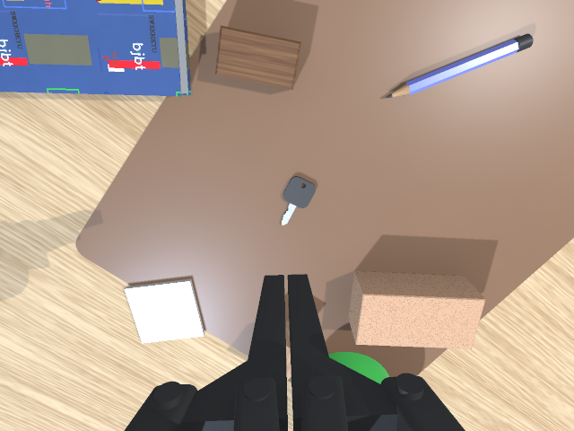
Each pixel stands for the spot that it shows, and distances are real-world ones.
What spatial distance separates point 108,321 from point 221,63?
25.7cm

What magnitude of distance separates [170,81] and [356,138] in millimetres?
142

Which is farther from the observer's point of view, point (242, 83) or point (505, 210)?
point (505, 210)

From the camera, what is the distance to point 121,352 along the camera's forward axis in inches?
13.82

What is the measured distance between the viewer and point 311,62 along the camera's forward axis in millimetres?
261

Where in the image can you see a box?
(414, 310)

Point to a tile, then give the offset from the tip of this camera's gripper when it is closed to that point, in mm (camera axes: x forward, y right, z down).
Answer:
(165, 311), offset (223, -112, 66)

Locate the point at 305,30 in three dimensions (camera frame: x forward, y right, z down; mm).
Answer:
(254, 13, -131)

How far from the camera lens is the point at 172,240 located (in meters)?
0.309

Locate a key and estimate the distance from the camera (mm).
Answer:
[297, 196], 293 mm

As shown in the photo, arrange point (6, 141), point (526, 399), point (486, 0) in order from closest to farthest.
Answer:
1. point (486, 0)
2. point (6, 141)
3. point (526, 399)

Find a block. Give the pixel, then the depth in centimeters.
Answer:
[257, 57], 23.7 centimeters

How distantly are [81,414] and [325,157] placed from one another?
0.369 meters

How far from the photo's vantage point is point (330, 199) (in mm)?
297

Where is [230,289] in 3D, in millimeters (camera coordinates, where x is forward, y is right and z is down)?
(326, -52, 68)

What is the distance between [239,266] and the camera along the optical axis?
31.8 cm

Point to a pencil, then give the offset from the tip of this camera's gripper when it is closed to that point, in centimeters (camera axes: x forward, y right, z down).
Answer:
(465, 65), offset (14.9, 12.7, -12.8)

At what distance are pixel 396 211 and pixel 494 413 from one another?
0.264 meters

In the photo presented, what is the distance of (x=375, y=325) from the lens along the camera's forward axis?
0.294 metres

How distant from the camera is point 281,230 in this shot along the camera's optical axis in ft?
1.005

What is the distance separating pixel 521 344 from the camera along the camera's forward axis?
352 millimetres

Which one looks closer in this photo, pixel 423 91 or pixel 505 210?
pixel 423 91
